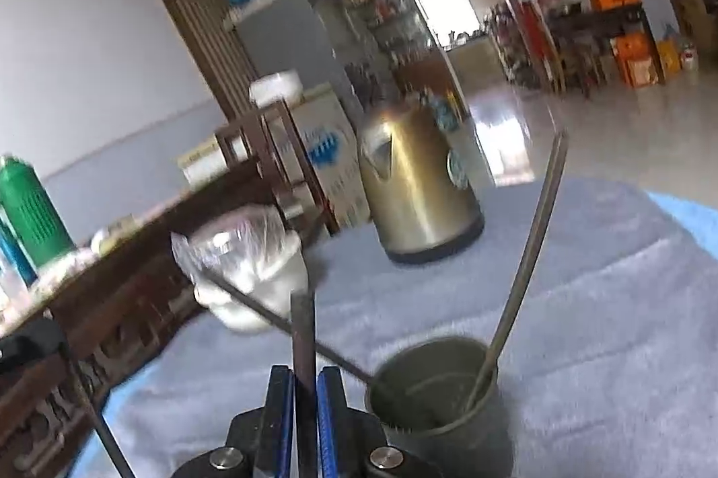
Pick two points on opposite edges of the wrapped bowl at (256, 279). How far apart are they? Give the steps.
Actual size ~ 17.2 cm
Edge pixels: (195, 296), (300, 244)
Size in pixels = sqrt((300 - 195)**2 + (296 - 244)**2) = 117 px
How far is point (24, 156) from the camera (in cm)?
142.6
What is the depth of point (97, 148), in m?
1.751
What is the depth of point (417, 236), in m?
0.526
